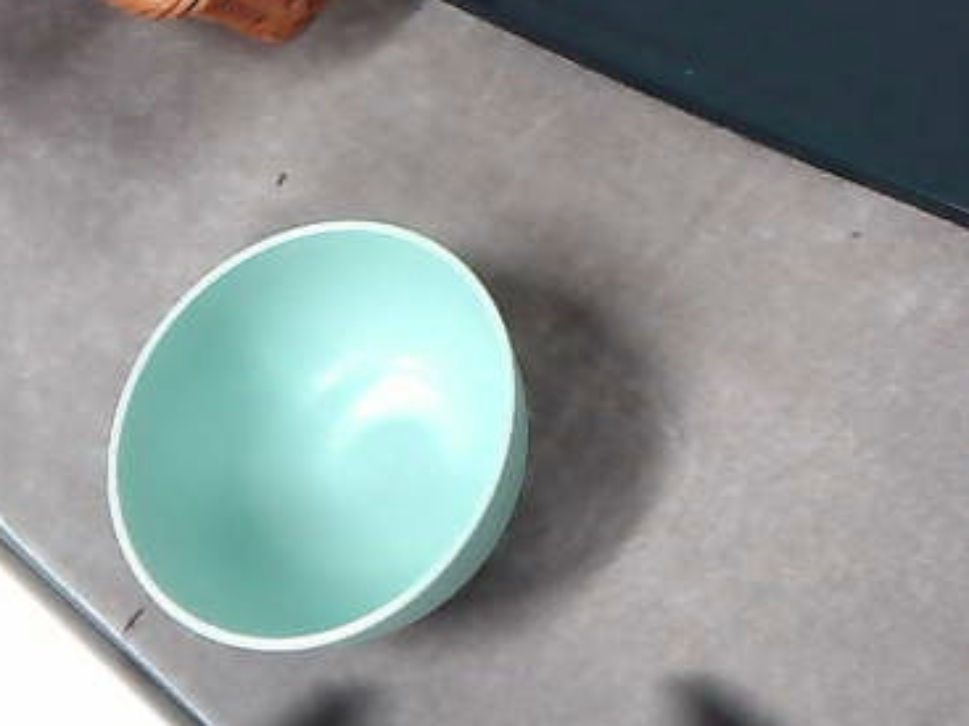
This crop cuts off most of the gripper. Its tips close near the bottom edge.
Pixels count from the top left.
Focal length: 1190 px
Find the left/right offset of the teal bowl at pixel (320, 447) relative to the tips of the gripper. 2.4 inches left
Could you estimate how far the teal bowl at pixel (320, 447) is from the camera? roughly 14.5 inches
